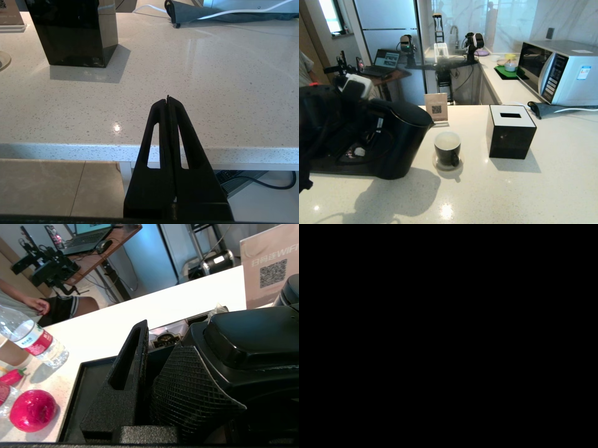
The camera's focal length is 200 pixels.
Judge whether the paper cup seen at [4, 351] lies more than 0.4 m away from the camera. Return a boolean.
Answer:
True
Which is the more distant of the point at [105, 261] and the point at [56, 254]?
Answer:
The point at [105, 261]
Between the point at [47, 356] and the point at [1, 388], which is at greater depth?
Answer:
The point at [47, 356]
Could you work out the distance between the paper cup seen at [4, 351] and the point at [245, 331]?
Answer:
0.633 m
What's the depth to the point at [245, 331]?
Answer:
0.062 m
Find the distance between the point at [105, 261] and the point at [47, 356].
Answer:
1.046 m
